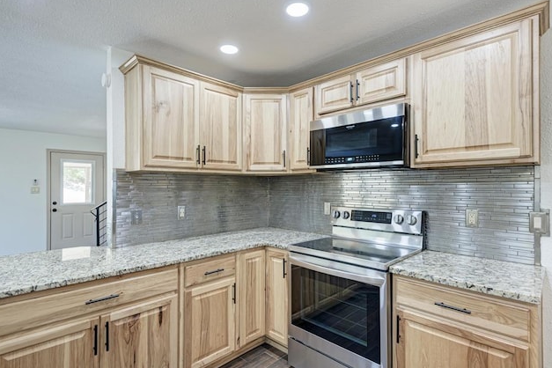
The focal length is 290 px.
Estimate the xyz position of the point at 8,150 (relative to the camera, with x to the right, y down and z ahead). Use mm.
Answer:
(-4599, -583, 4929)

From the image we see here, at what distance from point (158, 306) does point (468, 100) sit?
2.17 meters

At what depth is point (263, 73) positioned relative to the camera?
2.63 meters

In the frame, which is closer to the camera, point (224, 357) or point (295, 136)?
point (224, 357)

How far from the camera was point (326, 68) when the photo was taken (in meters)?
2.49

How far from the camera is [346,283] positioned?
5.94 ft

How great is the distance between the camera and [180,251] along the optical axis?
79.0 inches

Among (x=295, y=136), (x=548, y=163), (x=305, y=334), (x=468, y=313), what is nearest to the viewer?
(x=468, y=313)

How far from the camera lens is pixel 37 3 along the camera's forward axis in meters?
1.55

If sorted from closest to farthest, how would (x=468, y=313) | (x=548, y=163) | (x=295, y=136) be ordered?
(x=468, y=313) < (x=548, y=163) < (x=295, y=136)

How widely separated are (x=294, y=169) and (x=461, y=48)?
1.41m

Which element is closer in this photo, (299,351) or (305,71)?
(299,351)

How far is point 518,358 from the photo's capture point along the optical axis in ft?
4.14

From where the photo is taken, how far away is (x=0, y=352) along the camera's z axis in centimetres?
124

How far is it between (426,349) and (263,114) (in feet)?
6.64

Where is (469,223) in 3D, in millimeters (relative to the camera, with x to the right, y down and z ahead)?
(1254, 253, 1886)

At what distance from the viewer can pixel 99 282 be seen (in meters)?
1.50

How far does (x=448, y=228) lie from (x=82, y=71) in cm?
323

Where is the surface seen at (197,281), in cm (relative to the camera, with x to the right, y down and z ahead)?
(-52, 64, 191)

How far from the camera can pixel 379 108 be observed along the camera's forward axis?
6.35 ft

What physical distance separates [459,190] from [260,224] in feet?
6.19

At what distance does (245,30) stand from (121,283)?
1.70 m

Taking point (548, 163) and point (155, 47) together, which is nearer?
point (548, 163)
